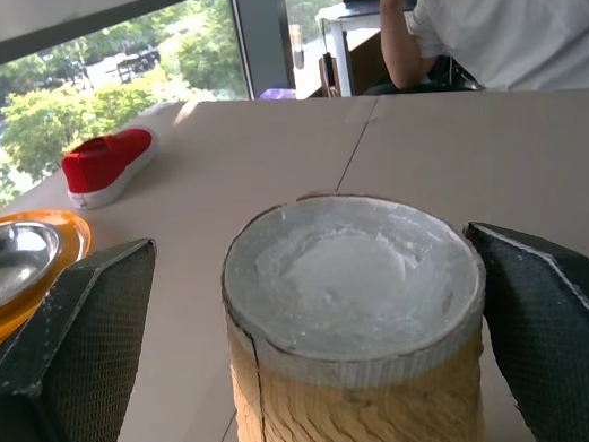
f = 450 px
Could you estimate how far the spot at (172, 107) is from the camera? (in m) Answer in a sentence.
I'd estimate 0.773 metres.

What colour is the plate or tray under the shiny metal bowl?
Orange

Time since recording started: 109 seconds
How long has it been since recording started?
109 seconds

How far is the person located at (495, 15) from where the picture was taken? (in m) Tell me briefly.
Looks like 0.879 metres.

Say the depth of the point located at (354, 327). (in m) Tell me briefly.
Roughly 0.078 metres from the viewpoint.

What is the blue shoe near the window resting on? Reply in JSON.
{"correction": "The shoe near the window is red and white, not blue.", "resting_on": "a pale tabletop"}

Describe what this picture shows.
A round object with a pale grey top and tan, wood-like sides stands between two dark gripper fingers over a light table, with a shoe, a metal bowl, a window and part of a person also in view.

